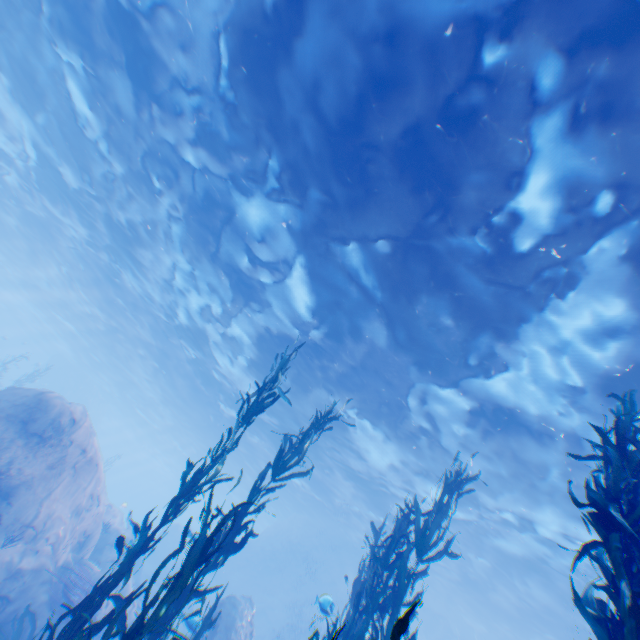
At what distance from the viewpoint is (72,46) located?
38.7 feet

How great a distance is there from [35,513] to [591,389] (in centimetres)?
1810

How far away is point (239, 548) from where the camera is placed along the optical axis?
19.0 feet

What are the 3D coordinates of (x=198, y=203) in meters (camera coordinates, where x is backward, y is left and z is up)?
(-13.14, 4.99, 4.78)

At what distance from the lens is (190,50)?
9.50 m

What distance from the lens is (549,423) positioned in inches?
412

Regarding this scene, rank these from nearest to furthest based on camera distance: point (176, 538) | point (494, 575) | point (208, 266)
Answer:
point (208, 266)
point (494, 575)
point (176, 538)

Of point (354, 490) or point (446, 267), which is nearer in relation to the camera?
point (446, 267)

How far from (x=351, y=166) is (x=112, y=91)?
1016 centimetres

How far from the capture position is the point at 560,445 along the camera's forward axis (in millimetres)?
10750

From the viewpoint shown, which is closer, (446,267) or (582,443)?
(446,267)

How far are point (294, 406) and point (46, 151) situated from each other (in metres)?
19.2

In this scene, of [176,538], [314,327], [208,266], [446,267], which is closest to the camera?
[446,267]

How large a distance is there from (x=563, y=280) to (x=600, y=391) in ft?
12.1

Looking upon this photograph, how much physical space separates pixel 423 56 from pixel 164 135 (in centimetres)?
961

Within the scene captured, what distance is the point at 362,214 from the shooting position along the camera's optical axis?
31.7 ft

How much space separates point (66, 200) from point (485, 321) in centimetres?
2314

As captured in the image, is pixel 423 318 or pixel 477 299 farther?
pixel 423 318

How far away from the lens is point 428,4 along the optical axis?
20.8 ft

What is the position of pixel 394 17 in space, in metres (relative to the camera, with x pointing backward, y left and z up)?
(-6.73, -1.57, 6.36)

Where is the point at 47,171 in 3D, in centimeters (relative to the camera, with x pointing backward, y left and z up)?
(-1811, 1542, 840)

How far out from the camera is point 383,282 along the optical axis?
35.0 feet

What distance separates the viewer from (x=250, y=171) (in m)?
10.9
